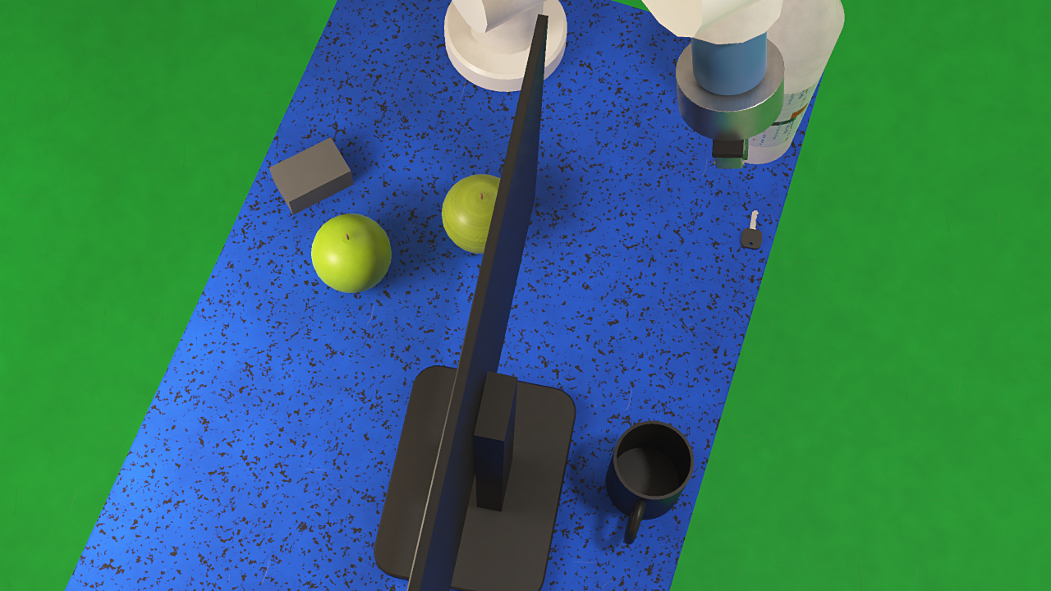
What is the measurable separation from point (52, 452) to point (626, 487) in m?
1.088

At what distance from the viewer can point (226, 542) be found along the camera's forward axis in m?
1.320

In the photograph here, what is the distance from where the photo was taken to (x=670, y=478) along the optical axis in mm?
1350

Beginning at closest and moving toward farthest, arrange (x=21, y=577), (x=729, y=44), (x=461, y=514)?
(x=729, y=44) → (x=461, y=514) → (x=21, y=577)

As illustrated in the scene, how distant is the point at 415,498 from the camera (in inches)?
52.37

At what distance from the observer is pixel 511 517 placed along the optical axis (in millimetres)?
1326

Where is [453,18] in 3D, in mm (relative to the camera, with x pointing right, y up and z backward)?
(-80, 310, -1502)

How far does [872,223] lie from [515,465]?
103.8 cm

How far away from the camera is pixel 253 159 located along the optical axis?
2178 mm

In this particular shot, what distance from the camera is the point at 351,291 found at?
1383 mm

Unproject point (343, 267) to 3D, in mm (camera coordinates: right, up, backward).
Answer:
(-184, 29, -1356)

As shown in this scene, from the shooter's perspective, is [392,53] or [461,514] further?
[392,53]

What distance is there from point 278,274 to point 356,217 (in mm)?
116

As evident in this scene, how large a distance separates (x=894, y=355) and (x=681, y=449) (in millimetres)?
896

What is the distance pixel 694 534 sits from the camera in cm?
197.5

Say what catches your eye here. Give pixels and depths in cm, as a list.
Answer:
- block (311,176): 142.9 cm
- monitor (483,420): 108.2 cm

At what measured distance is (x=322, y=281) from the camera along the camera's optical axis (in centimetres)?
142.2

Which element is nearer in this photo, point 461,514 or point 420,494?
point 461,514
